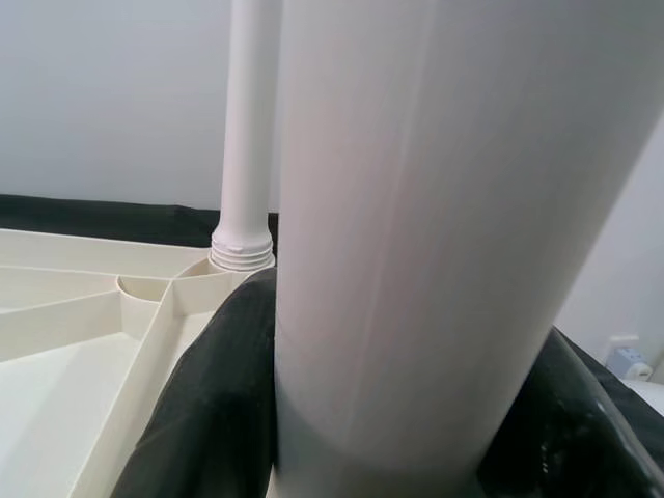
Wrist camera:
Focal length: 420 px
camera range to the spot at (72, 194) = 463 mm
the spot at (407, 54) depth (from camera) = 47 mm
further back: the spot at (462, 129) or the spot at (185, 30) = The spot at (185, 30)
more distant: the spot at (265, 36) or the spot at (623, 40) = The spot at (265, 36)
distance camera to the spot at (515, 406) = 60 mm
